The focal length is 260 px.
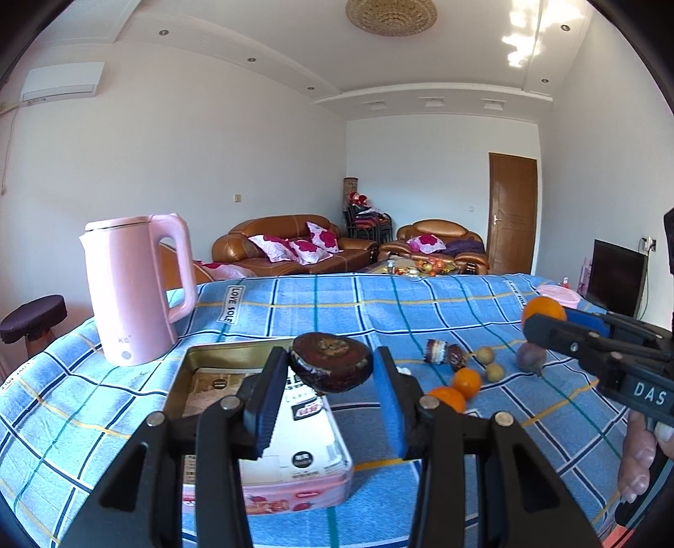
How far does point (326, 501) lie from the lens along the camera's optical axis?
137 mm

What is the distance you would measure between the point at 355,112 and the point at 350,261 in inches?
116.16

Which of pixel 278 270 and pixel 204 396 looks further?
pixel 278 270

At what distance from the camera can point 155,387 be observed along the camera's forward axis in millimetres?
250

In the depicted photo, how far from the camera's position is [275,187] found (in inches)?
120.99

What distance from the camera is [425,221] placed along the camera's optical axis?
3.757 m

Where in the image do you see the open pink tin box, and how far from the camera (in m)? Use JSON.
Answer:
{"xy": [270, 485], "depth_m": 0.122}

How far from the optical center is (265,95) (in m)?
2.562

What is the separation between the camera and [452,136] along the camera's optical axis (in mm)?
3417

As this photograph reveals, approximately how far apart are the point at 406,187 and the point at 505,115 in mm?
2310

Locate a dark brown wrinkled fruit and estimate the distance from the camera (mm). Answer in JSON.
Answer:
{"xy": [333, 368], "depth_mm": 108}

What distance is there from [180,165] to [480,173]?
418.9cm

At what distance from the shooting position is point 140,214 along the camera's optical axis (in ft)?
5.588

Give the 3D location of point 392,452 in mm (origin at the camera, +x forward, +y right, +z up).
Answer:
(190, 56, -145)

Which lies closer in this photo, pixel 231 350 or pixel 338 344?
pixel 338 344

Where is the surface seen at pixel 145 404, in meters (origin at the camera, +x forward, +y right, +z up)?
(0.220, -0.214, -0.135)

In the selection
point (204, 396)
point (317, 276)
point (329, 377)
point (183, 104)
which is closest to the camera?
point (329, 377)

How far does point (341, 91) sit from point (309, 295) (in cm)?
407.5

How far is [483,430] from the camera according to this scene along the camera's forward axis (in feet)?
0.206

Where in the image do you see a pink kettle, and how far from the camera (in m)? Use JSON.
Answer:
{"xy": [134, 291], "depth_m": 0.289}
